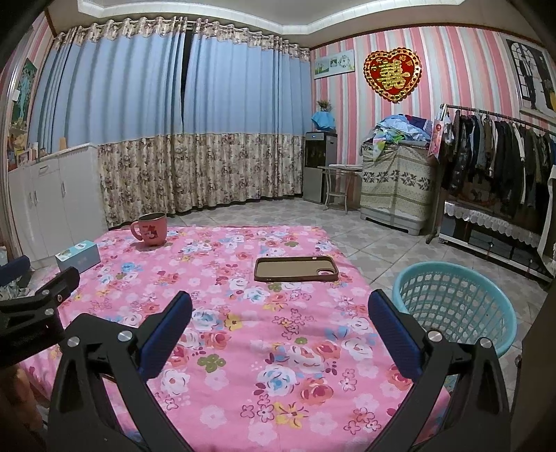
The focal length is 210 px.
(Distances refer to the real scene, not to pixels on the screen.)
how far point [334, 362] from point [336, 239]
About 161.7 cm
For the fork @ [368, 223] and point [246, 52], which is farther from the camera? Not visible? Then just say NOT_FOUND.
NOT_FOUND
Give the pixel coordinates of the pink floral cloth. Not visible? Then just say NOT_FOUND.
[243, 347]
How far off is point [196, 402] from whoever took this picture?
About 13.9 cm
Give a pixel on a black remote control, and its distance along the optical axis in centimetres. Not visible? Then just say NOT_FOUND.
NOT_FOUND
